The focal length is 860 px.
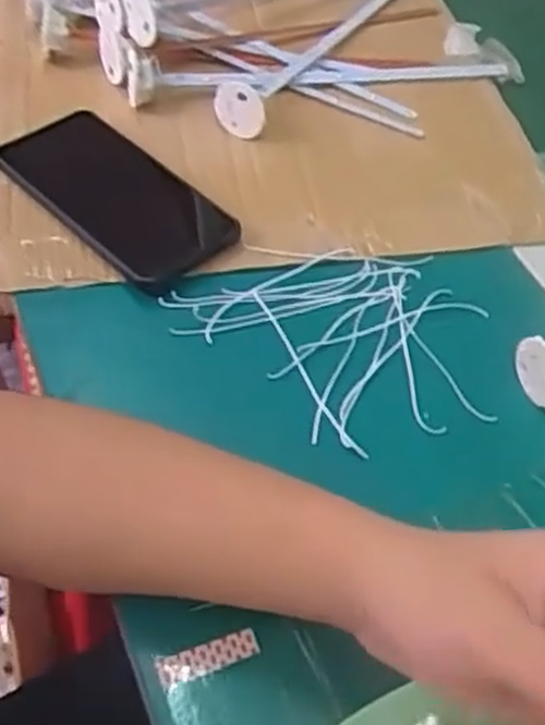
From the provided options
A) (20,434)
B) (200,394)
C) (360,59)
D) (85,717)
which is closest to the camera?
(20,434)

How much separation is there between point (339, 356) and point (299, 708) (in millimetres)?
200

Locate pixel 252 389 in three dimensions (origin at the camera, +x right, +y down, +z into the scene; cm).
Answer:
(-1.1, 1.5, 47.5)

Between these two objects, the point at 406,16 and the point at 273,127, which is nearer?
the point at 273,127

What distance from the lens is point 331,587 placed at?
0.998 ft

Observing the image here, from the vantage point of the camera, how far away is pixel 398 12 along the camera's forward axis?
74.5 centimetres

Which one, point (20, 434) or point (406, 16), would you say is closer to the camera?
point (20, 434)

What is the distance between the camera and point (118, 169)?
58.1cm

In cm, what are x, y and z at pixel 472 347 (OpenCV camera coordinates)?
(11.6, -0.8, 49.1)

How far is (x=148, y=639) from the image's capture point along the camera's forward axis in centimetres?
37.8

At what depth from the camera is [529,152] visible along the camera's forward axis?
0.60 meters

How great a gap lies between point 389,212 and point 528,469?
20.6cm

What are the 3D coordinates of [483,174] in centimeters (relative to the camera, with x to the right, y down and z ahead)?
(14.5, -12.9, 58.5)

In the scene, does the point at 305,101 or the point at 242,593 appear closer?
the point at 242,593

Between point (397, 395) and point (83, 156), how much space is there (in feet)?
0.91

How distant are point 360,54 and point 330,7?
0.08 m

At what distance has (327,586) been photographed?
305 mm

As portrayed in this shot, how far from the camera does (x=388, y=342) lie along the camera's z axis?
0.49m

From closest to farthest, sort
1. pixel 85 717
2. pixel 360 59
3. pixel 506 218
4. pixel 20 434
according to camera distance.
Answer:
1. pixel 20 434
2. pixel 506 218
3. pixel 85 717
4. pixel 360 59

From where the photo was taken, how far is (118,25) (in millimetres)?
669

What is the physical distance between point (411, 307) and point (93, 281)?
0.630 feet

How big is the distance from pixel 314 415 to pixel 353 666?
136 mm

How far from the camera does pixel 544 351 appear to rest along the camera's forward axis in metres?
0.46
